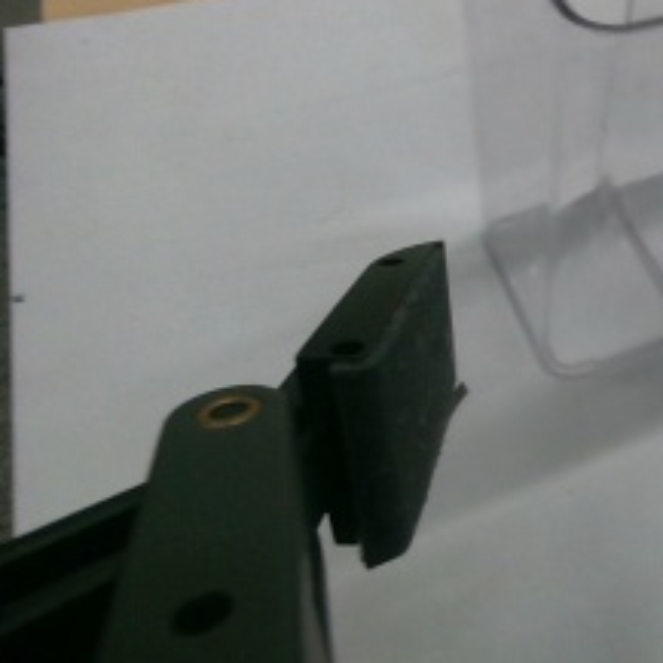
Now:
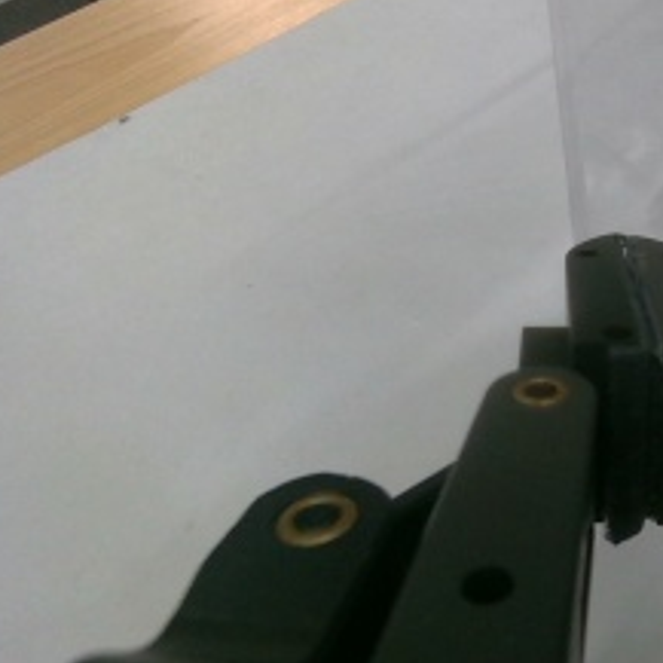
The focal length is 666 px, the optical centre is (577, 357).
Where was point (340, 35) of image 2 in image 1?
out of view
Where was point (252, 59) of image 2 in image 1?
out of view
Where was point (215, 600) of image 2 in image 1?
on the gripper
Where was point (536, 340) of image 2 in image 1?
on the gripper
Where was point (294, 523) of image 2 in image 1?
on the gripper
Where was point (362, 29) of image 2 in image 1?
out of view
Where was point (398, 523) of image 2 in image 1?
on the gripper
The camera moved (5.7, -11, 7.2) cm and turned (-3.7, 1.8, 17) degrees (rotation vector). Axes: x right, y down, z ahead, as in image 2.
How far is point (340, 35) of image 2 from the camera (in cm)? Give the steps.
Match in image 1: out of view, so can't triangulate
Estimated depth ~ 20.7 cm
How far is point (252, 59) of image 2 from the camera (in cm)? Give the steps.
Match in image 1: out of view, so can't triangulate
Estimated depth ~ 20.5 cm
